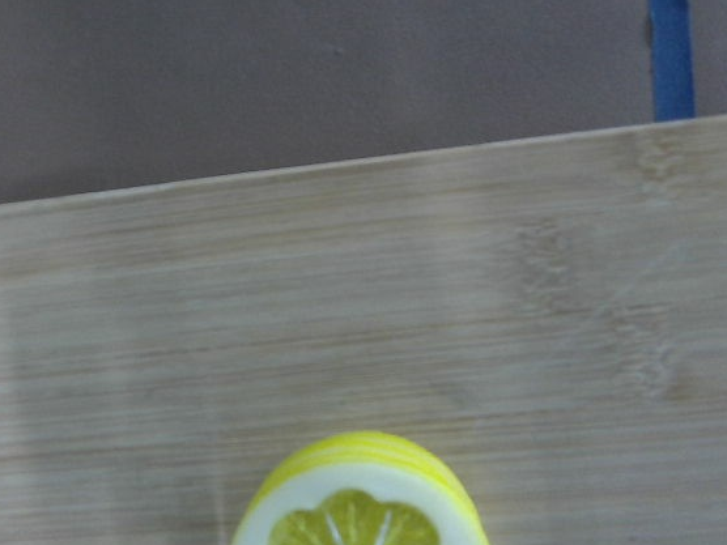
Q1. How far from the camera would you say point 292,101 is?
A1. Approx. 16.7 centimetres.

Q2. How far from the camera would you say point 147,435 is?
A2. Approx. 16.2 centimetres.

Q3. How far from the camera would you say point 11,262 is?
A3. Approx. 16.2 centimetres.

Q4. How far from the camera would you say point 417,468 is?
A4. Approx. 13.8 centimetres.

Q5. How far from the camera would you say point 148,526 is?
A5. Approx. 16.3 centimetres.

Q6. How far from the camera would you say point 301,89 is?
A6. Approx. 16.7 centimetres.

